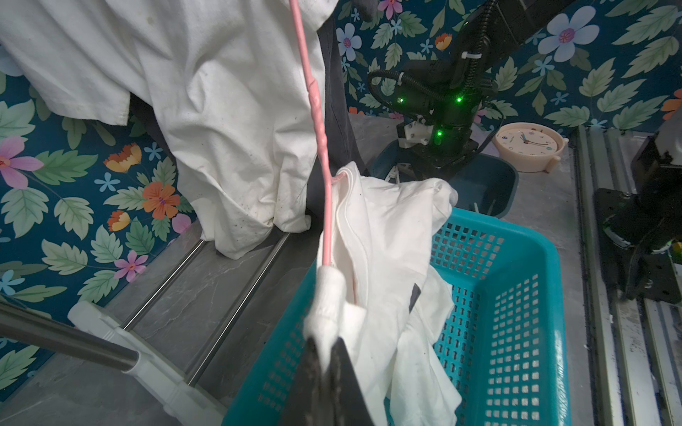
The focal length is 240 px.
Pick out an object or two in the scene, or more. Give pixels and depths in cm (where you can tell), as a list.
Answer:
- pink clock [527,148]: 51.4 cm
- pink hanger [319,121]
- turquoise basket [516,294]: 29.9 cm

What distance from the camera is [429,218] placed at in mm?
255

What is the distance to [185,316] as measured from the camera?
1.331ft

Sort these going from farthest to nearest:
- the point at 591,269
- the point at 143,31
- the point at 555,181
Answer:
1. the point at 555,181
2. the point at 591,269
3. the point at 143,31

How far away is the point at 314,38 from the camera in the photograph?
0.237m

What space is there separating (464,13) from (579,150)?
0.391 meters

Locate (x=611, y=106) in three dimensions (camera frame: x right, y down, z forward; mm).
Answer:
(632, -227, 530)

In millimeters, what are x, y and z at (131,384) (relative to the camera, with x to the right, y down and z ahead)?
(-290, 234, 347)

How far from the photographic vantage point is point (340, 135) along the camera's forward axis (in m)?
0.439

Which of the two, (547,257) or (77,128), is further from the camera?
(77,128)

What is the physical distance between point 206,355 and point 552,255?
0.470 metres

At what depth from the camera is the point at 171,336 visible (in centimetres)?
38.7

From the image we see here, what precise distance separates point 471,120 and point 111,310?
2.255 ft

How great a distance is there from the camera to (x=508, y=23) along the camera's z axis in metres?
0.267

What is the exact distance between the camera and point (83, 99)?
30.3 cm

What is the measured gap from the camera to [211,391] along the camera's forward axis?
32.9cm

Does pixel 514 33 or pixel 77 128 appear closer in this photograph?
pixel 514 33

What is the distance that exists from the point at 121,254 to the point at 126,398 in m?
0.245
